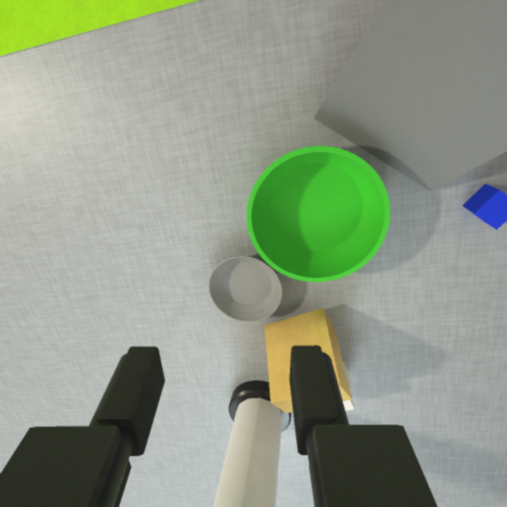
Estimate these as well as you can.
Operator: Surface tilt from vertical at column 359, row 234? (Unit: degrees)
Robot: Around 37°.
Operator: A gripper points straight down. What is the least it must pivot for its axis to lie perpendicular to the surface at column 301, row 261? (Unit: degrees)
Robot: Around 61°.
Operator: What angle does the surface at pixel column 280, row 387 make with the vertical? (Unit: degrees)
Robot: Around 27°.
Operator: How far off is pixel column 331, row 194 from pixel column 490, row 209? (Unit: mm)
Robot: Around 142mm.
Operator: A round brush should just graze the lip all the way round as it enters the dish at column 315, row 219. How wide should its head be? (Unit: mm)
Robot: Around 125mm.
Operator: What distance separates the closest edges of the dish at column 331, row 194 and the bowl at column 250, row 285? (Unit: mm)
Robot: Around 13mm.
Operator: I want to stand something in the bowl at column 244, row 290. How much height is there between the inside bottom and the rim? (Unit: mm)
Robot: Around 17mm.
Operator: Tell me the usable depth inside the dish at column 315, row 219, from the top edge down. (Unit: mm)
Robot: Around 36mm.
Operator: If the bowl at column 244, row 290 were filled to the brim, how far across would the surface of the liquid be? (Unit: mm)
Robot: Around 85mm.
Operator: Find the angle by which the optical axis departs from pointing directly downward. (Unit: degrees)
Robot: Around 25°.
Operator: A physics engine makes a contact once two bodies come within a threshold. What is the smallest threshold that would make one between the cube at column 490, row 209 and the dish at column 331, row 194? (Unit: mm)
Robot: Around 78mm.
